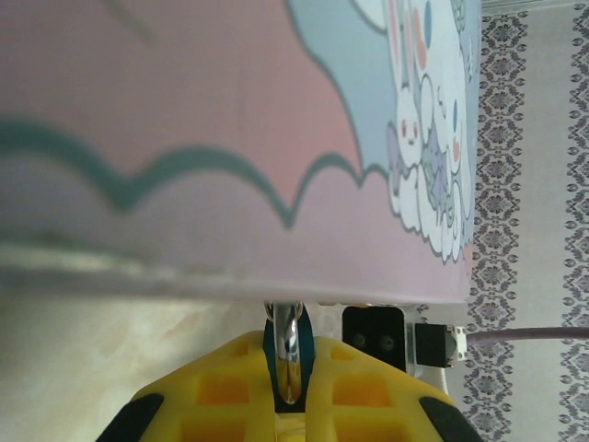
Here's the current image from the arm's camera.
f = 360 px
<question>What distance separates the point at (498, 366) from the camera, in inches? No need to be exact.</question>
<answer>23 inches.</answer>
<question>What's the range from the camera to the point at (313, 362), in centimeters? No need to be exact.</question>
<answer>8 centimeters.</answer>
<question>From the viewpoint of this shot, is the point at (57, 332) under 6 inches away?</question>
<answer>Yes.</answer>
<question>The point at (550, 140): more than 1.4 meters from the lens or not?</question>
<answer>No.</answer>
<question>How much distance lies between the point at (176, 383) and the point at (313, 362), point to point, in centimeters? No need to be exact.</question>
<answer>3 centimeters.</answer>
